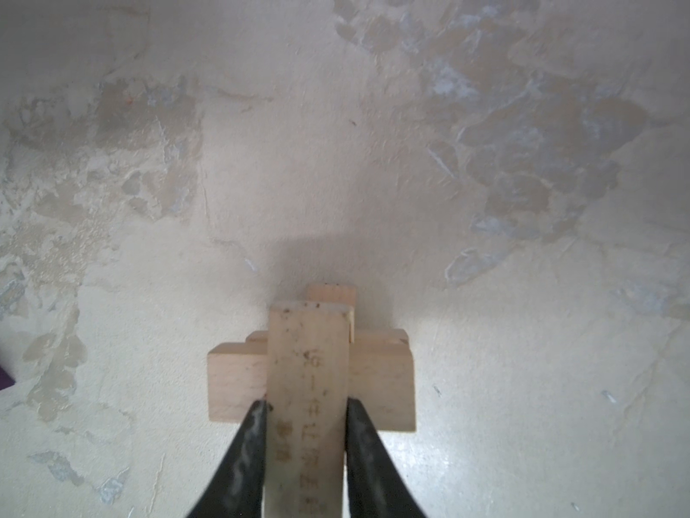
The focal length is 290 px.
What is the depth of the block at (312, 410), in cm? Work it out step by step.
True size ≈ 2.4 cm
Opposite edges: (268, 408), (345, 412)
Size in pixels = √((345 - 268)² + (412 - 408)²) = 77 px
Distance from the camera = focal length · true size / size in pixels = 290 · 2.4 / 77 = 9.0 cm
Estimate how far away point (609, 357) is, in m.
0.140
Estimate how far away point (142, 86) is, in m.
0.179
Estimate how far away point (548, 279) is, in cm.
14.4
